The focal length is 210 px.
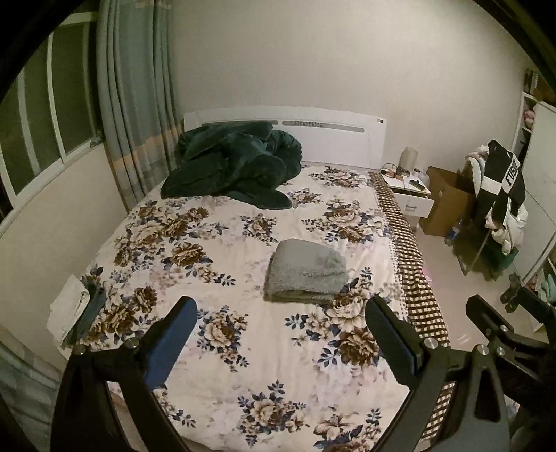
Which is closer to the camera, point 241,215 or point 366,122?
point 241,215

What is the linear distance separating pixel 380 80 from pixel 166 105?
1.901m

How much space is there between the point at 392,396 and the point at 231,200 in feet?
4.188

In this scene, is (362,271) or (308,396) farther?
(362,271)

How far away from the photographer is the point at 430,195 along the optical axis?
5.122 ft

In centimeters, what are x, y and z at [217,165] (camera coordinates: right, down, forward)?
(-40.2, -45.4, 124.1)

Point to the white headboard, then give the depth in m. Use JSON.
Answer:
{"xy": [333, 138], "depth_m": 1.688}

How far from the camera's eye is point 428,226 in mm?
1785

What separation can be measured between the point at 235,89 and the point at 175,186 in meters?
1.028

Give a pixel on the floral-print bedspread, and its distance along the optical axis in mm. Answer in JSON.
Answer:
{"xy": [215, 264], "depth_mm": 918}

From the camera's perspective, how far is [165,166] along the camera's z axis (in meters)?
1.695

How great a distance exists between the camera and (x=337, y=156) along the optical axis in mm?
1776

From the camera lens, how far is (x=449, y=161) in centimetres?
164.3

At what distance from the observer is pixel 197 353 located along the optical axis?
623 millimetres

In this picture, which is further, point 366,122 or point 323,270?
point 366,122

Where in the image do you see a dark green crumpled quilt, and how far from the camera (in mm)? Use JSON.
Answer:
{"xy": [232, 165], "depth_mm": 1191}

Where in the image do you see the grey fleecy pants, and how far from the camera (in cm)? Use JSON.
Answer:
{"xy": [306, 273], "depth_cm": 77.9}

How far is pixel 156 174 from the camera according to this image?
1.598m

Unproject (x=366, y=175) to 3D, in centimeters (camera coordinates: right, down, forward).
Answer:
(70.0, -51.2, 161.1)

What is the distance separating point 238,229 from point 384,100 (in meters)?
1.650

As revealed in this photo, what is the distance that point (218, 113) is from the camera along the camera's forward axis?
65.31 inches
